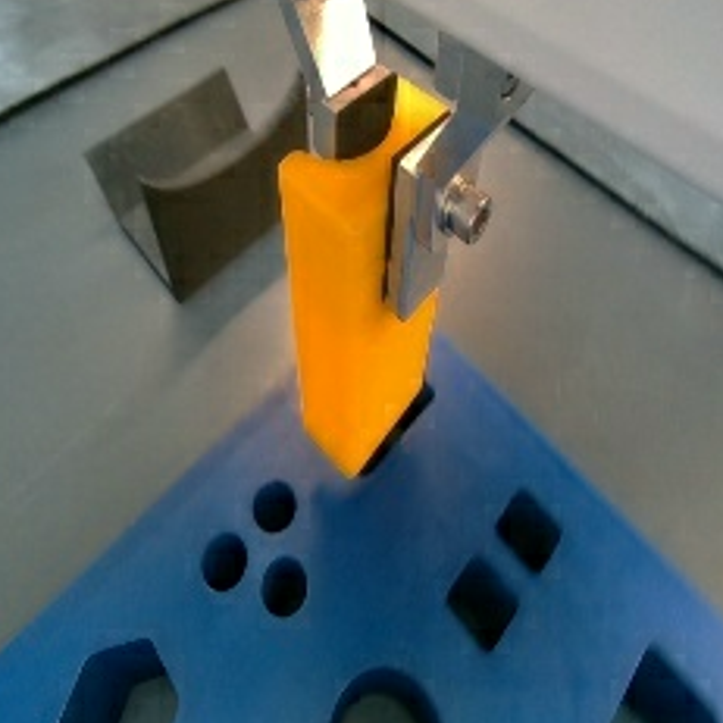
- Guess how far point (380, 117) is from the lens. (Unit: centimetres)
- It's about 13.2 cm away.
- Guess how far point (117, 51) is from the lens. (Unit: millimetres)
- I'd estimate 446 mm.
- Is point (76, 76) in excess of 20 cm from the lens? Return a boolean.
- true
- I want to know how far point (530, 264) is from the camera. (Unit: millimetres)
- Approximately 347 mm.
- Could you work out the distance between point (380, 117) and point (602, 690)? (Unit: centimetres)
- About 17.2 cm, straight-line.
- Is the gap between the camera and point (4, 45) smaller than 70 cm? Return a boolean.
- true
